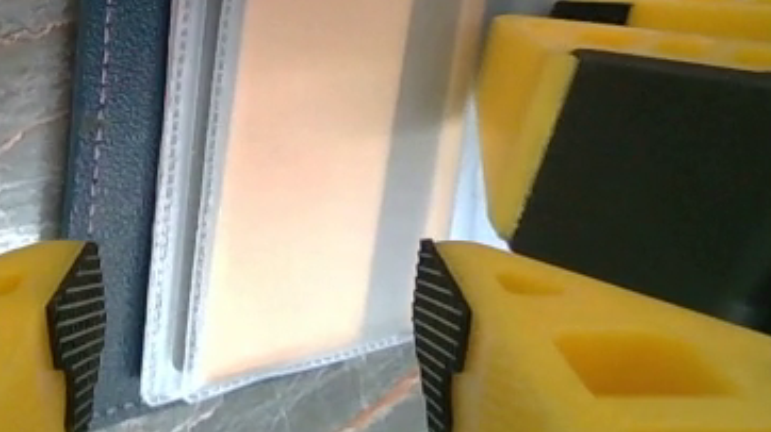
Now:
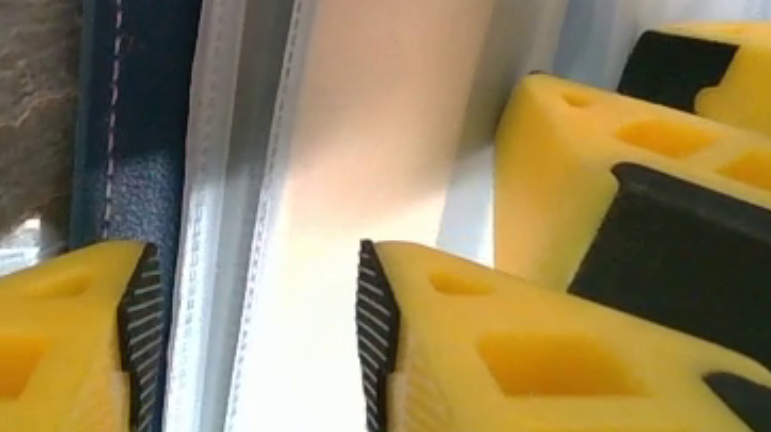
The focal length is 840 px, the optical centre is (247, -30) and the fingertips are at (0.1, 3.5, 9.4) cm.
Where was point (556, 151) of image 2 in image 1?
[522, 62]
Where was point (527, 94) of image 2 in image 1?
[495, 27]
